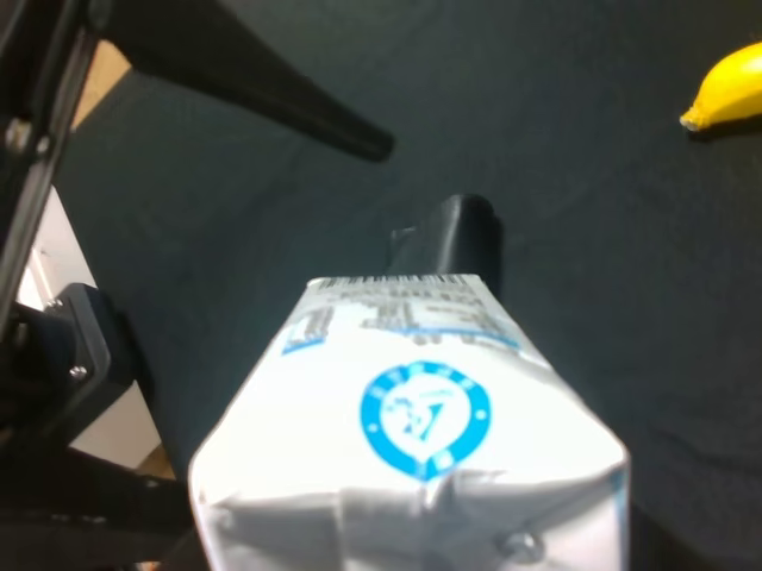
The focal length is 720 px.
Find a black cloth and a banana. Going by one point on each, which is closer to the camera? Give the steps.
Black cloth: pixel (541, 107), depth ≈ 44.3 cm
Banana: pixel (729, 95), depth ≈ 36.6 cm
Comparison: 36.6 < 44.3
Closer: banana
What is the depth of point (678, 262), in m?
0.38
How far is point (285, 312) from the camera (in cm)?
49.3
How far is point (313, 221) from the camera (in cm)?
50.6
